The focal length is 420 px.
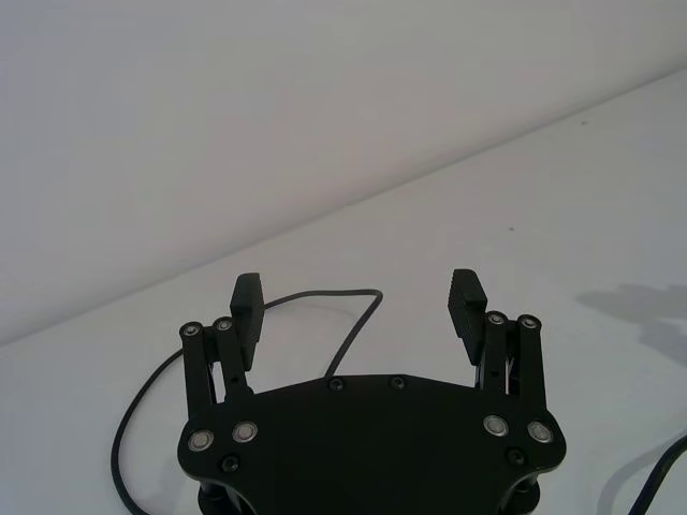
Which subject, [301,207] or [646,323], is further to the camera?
[301,207]

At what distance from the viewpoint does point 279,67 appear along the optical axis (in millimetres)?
433

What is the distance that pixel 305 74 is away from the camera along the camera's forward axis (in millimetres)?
449

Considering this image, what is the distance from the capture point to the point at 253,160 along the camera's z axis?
0.474 m

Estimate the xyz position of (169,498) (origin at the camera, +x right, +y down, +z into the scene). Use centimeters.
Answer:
(-10.7, 15.0, 25.4)

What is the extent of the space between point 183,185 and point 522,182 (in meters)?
0.405

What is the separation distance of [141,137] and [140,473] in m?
0.292

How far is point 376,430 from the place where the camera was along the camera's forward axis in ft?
0.336

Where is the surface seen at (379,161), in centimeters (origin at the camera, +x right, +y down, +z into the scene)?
(4.6, -12.0, 56.7)

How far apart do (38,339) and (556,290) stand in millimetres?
477

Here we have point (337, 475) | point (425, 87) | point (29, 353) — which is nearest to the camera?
point (337, 475)

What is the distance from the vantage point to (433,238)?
0.446m

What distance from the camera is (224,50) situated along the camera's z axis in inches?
15.75

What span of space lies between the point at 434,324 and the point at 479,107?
1.293ft

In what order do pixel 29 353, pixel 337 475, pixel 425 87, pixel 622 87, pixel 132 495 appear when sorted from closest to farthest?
1. pixel 337 475
2. pixel 132 495
3. pixel 29 353
4. pixel 425 87
5. pixel 622 87

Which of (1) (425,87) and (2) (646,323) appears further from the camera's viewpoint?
(1) (425,87)

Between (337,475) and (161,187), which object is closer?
(337,475)

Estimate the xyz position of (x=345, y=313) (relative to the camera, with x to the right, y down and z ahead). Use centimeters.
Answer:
(0.0, 5.5, 36.8)

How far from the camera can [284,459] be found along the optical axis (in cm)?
9.6

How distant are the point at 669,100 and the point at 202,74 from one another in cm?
73.9

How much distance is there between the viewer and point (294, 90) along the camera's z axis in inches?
17.85

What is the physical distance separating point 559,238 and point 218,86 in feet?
1.215

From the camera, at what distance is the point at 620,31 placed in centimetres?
65.4
